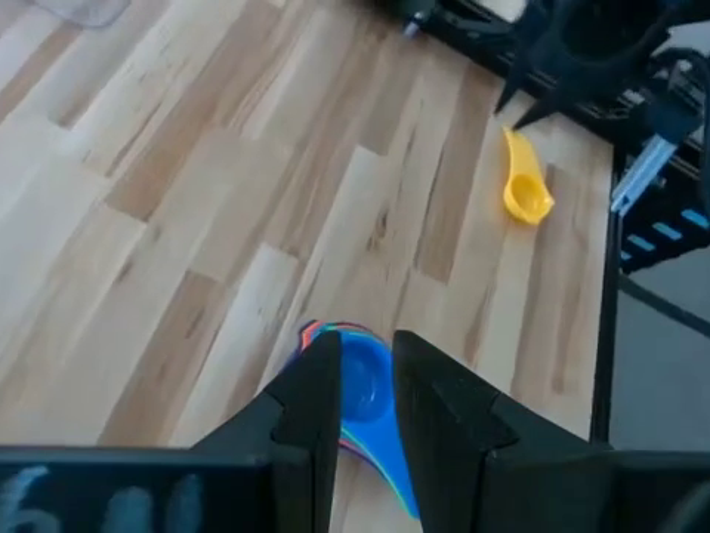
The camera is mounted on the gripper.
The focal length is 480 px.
Is point x=56, y=443 nearer the camera than point x=360, y=160 is? Reply YES or NO. -> YES
Give the range difference of point x=661, y=434 relative to point x=22, y=176. Use millimeters. Roughly is fine. Leave out the unit. -> 1216
I want to know how far point x=231, y=45 is from the camera. Use millimeters. Roughly is fine. Leave out the unit. -> 469
How far is point x=6, y=105 from me, looking through this camera, in millimeters? Roughly is fine. Leave out the unit. -> 363
Estimate the distance that separates point x=6, y=105 and point x=56, y=443. Use millimeters. Roughly is fine. Leave out the unit. -> 264
How far is point x=129, y=421 from me, looking through this camera, in millimeters? Roughly is fine. Leave out the unit. -> 323
